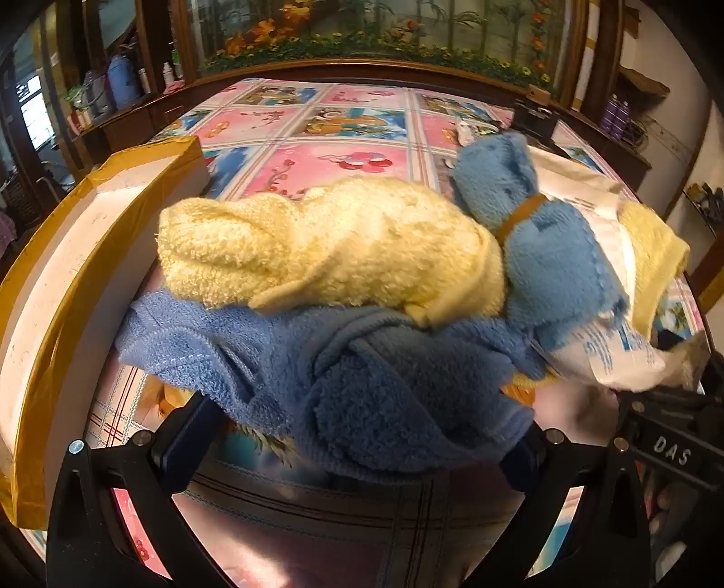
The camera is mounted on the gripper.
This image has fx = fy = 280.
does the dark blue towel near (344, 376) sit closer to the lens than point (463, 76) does yes
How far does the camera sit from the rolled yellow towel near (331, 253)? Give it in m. The rolled yellow towel near (331, 253) sits about 0.073 m away.
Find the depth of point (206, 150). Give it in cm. I'd estimate 26.3 cm.
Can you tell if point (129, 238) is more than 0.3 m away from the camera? no
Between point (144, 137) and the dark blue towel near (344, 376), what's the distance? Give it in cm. About 165.8 cm apart.
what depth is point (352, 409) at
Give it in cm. About 6.7 cm.
